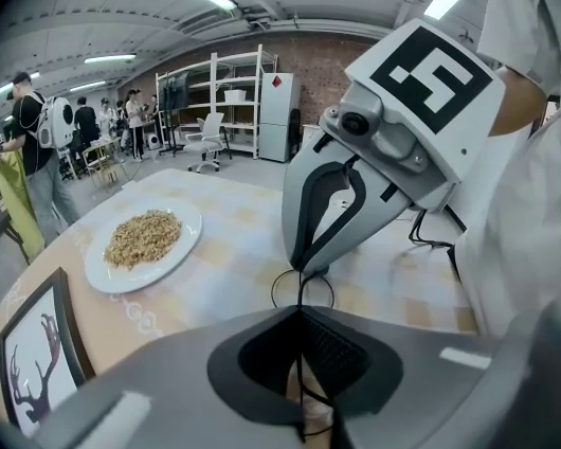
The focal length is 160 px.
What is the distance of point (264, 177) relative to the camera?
2.345 m

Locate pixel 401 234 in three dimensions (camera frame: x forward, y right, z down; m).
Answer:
(0.204, 0.185, 0.015)

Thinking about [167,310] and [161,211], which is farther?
[161,211]

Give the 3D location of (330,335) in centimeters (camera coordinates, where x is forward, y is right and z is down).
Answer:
(6.5, 2.4, 5.4)

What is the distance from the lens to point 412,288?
0.437ft

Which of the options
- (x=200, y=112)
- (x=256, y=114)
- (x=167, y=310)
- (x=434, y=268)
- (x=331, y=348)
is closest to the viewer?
(x=331, y=348)

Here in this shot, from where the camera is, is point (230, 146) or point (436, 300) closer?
point (436, 300)

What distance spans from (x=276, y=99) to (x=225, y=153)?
1.541 meters

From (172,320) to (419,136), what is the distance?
212 millimetres

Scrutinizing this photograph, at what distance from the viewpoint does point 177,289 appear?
126 mm

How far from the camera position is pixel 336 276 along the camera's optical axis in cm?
14.7

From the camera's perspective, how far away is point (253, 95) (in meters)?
2.589

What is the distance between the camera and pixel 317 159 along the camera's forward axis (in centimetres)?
11.8

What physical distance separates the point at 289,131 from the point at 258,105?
726 millimetres

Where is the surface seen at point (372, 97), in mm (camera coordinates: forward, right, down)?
(69, 51, -75)

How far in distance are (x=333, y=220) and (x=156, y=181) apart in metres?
0.356

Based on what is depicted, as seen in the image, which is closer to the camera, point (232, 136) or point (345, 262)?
point (345, 262)

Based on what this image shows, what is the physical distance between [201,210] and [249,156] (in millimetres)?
3262

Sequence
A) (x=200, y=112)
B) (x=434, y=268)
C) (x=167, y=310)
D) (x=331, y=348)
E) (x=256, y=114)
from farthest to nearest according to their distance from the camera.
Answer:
1. (x=200, y=112)
2. (x=256, y=114)
3. (x=434, y=268)
4. (x=167, y=310)
5. (x=331, y=348)

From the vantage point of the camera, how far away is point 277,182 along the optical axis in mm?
2228

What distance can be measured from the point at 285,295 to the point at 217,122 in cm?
286.5

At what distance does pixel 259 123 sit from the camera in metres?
2.562

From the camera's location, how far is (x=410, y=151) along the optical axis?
74 millimetres
